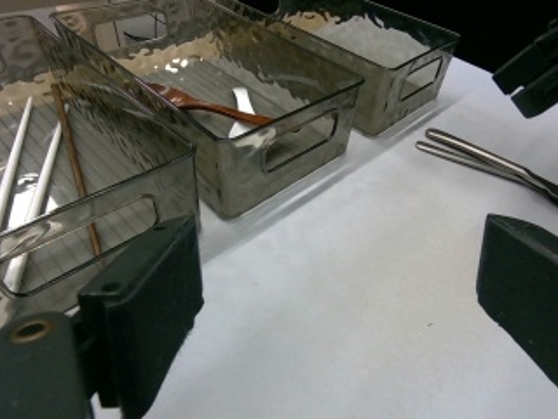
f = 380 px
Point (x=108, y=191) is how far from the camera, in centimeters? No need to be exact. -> Approx. 20 cm.
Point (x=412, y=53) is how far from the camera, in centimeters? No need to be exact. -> Approx. 46 cm.
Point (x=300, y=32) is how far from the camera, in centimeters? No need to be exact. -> Approx. 39 cm.
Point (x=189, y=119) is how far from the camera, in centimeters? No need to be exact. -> Approx. 26 cm.
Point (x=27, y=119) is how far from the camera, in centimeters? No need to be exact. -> Approx. 36 cm.
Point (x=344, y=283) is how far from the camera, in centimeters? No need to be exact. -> Approx. 26 cm.
